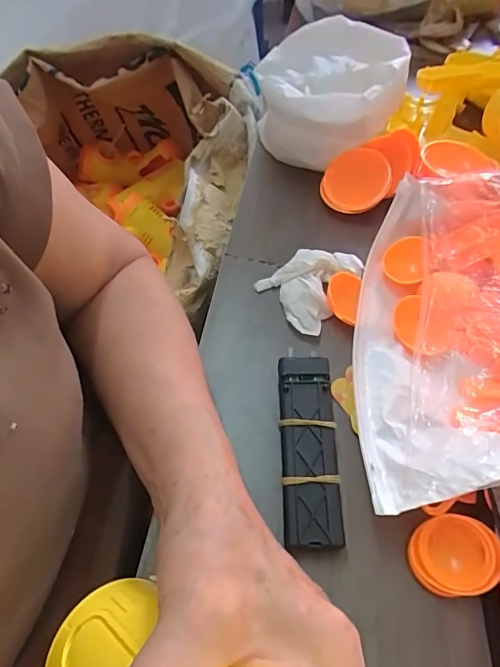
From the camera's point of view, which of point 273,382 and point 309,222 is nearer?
point 273,382

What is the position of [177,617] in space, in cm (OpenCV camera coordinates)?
(-2.1, 8.3, 12.9)

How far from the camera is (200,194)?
1.404 feet

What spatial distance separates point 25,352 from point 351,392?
197mm

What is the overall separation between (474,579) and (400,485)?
0.056 m

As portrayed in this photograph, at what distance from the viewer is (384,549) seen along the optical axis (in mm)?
239

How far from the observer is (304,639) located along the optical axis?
14.2 cm

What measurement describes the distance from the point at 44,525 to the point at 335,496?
0.146 m

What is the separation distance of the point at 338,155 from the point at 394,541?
0.989 ft

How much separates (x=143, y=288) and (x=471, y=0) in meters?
0.584

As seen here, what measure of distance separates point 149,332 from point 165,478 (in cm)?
9.3

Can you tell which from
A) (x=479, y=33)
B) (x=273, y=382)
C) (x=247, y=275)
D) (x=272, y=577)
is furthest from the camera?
(x=479, y=33)

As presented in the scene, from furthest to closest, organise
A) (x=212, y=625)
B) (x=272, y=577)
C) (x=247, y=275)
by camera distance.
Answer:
(x=247, y=275), (x=272, y=577), (x=212, y=625)

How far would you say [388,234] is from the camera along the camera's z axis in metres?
0.345

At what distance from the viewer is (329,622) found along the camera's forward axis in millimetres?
148

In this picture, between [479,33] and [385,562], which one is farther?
[479,33]

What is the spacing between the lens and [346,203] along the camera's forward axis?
374 millimetres

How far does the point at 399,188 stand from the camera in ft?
1.146

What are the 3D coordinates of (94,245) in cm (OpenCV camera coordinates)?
(-9.7, -5.5, 27.5)

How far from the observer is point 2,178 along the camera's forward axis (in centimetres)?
19.8

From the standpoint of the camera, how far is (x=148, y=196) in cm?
62.3

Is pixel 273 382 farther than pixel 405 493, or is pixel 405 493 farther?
pixel 273 382

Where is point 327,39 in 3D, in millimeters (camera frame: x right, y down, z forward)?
(70, -262, 395)
